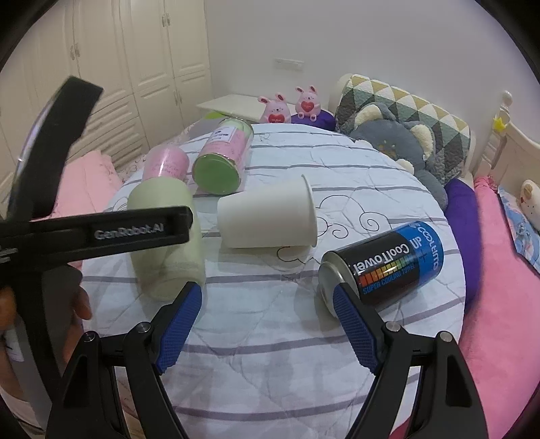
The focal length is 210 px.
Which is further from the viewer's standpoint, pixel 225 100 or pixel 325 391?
pixel 225 100

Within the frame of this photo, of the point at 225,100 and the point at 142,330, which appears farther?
the point at 225,100

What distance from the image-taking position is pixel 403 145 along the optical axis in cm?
63.5

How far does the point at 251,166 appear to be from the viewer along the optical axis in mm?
320

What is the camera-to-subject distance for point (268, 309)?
0.177 metres

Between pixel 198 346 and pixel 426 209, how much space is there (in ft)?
1.152

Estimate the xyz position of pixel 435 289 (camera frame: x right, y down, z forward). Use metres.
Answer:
(0.194, 0.067, 0.172)

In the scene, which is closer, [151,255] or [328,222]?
[151,255]

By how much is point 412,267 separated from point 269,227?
12.9cm

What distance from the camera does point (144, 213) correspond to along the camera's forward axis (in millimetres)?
96

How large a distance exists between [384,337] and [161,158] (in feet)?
1.000

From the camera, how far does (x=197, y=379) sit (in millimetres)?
133

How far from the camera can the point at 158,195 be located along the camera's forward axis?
0.527 ft

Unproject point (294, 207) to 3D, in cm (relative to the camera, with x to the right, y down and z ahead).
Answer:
(2.5, -2.0, 17.7)

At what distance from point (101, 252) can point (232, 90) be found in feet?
6.379

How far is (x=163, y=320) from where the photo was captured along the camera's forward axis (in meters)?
0.076

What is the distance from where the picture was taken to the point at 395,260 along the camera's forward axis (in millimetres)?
135
